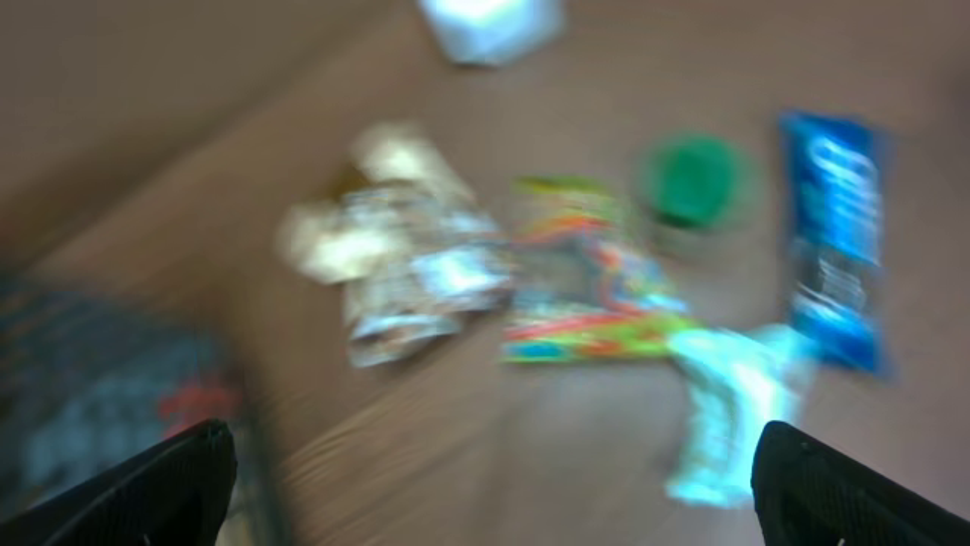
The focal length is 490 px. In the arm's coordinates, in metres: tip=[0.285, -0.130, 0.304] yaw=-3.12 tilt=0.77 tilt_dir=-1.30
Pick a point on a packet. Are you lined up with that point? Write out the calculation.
Packet: at (834, 146)
Where the gripper would land if lowered straight down: (576, 427)
Error right in the picture: about 0.200 m
Error up in the picture: about 0.200 m
Picture right, in the arm's axes = (cos(yaw), sin(yaw)) = (cos(-3.12), sin(-3.12)) = (-1.000, -0.022)
Picture up, in the arm's axes = (-sin(yaw), cos(yaw)) = (0.022, -1.000)
Move = error right * picture right + error up * picture up = 0.200 * (-1.000, -0.022) + 0.200 * (0.022, -1.000) = (-0.196, -0.204) m
Goal = tip + move = (0.285, -0.130) + (-0.196, -0.204) = (0.089, -0.334) m
Length of the move = sqrt((-0.196)^2 + (-0.204)^2) = 0.283 m
Lined up (within 0.02 m)? 0.283 >= 0.02, so no
